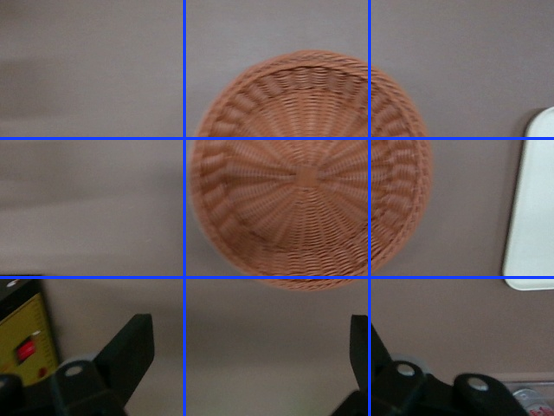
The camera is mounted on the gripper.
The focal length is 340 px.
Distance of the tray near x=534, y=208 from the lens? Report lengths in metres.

0.474 m

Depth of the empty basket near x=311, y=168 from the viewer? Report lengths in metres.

0.450 m

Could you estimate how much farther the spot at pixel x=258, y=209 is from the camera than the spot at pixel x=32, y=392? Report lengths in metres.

0.363 m

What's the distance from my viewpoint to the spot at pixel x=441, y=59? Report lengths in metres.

0.419 m

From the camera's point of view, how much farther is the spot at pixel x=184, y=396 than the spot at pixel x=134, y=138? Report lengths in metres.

0.123 m

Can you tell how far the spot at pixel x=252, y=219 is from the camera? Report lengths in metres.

0.470 m

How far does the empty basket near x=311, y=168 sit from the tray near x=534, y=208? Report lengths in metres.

0.324 m

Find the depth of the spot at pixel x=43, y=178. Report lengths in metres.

0.460 m

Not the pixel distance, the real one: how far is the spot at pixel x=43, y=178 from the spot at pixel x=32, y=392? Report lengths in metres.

0.448 m

